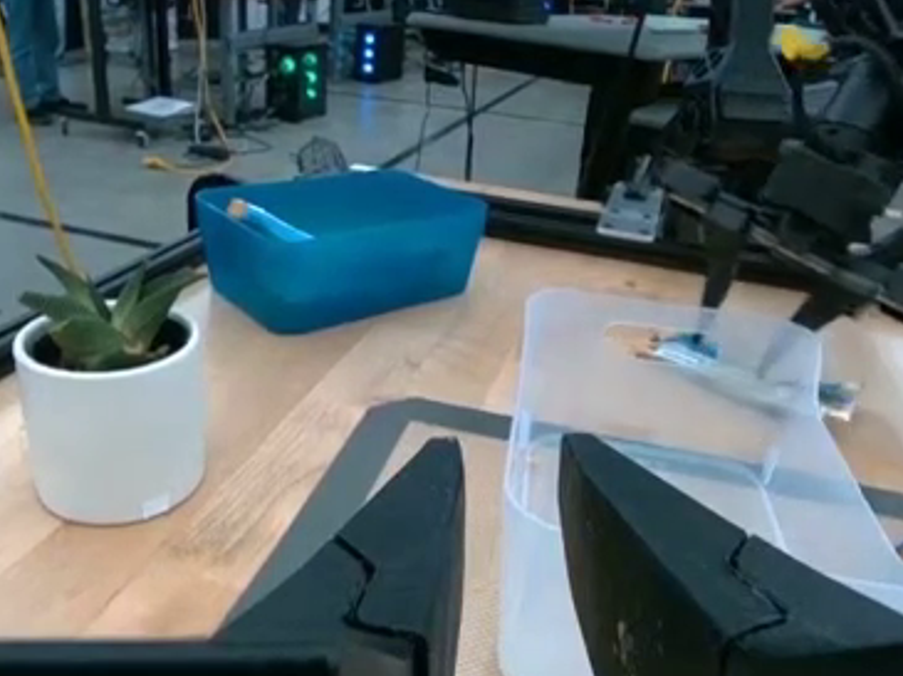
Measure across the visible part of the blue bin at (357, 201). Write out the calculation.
True span ≈ 19.4 cm
Edges: (210, 265), (478, 237)
Span in pixels = √((478 − 210)² + (265 − 237)²) = 269 px
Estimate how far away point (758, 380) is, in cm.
40.8
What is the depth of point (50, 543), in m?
0.335
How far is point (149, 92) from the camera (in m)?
3.774
